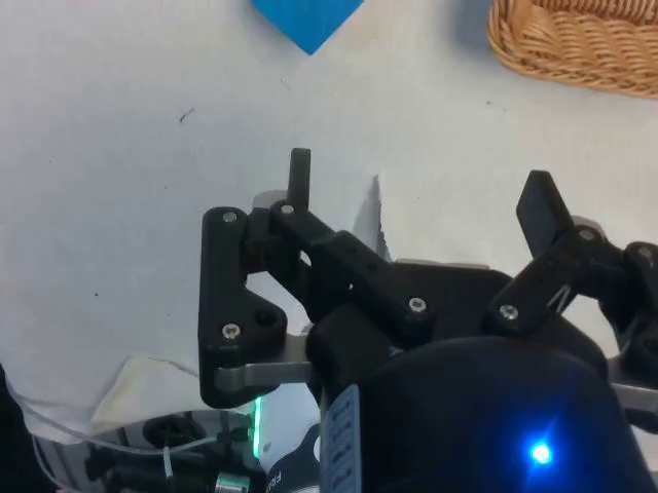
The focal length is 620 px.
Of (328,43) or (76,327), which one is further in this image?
(76,327)

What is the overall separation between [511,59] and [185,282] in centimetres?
34.7

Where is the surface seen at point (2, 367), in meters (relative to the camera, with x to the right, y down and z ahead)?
(-0.342, 0.114, 0.657)

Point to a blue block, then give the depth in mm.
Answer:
[306,20], 376 mm

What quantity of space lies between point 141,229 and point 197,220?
0.166 feet

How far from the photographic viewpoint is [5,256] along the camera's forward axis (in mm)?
558

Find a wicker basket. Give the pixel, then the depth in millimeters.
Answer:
(577,47), 398 millimeters

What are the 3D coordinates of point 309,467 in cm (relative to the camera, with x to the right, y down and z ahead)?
(-1.8, 17.9, 53.4)

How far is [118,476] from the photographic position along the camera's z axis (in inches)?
29.74

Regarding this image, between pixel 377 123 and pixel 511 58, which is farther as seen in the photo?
pixel 377 123

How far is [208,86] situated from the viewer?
1.498 ft

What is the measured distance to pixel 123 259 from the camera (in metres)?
0.562

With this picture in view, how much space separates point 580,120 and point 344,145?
17.9cm

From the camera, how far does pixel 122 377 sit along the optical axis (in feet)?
2.153

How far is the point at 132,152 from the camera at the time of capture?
0.491 meters

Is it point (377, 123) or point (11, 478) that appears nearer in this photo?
point (377, 123)

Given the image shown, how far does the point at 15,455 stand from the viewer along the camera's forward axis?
0.753 meters

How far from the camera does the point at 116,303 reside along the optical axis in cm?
59.8

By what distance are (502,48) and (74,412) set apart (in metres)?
0.588
